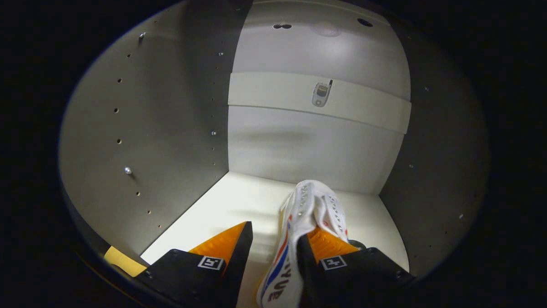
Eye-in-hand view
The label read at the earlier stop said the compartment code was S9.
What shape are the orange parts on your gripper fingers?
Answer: They are roughly triangular, narrowing to a point.
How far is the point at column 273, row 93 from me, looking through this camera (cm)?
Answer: 24.5 cm
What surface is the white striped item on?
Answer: A plain white floor or shelf
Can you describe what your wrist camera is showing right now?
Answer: I'm looking through a wide, rounded view into a box-like space with grey side walls dotted with small holes, a pale back and a white floor. My two dark fingers with orange tips are in the foreground. Between and beyond them is a white, soft-looking item with red and blue stripes and dark lettering.
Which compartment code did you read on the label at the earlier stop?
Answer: The compartment code on the label was S9.
